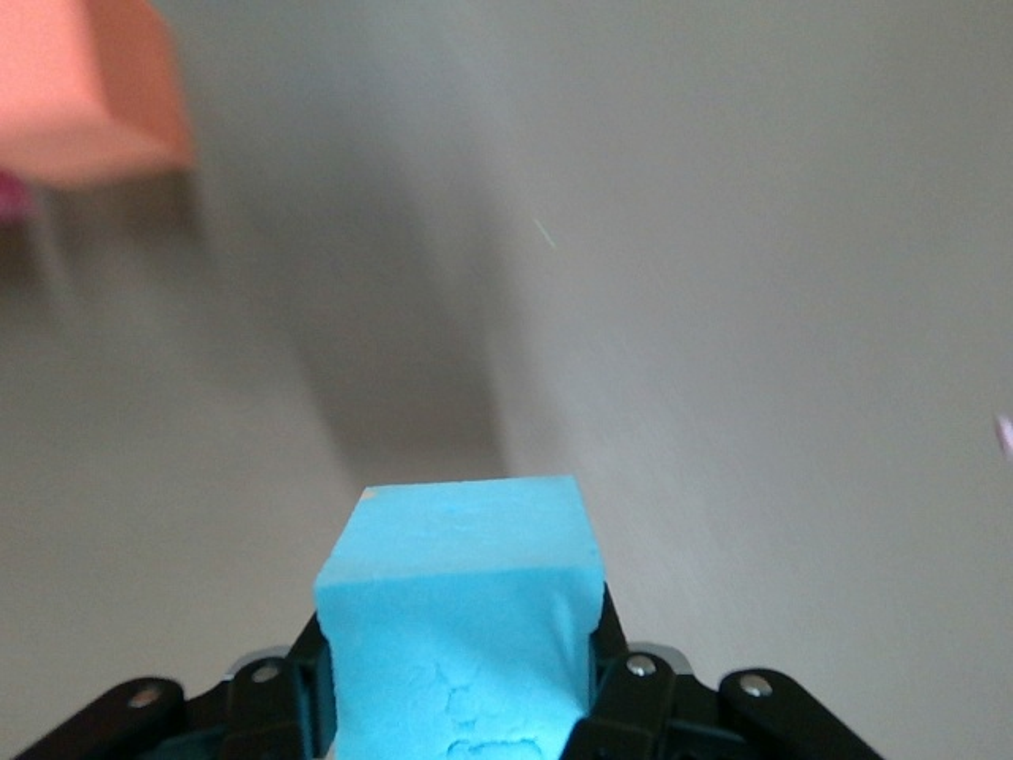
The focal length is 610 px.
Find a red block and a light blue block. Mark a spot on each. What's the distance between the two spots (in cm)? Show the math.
Red block: at (92, 111), depth ≈ 19.7 cm
Light blue block: at (459, 589), depth ≈ 12.3 cm
Offset across the image ≈ 18.0 cm
Depth offset = 19.7 − 12.3 = 7.4 cm
Straight-line distance = √(offset across the image² + depth offset²) = √(18.0² + 7.4²) = 19.5 cm
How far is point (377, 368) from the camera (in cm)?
27.0
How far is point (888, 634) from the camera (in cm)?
28.2
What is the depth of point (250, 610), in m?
0.280
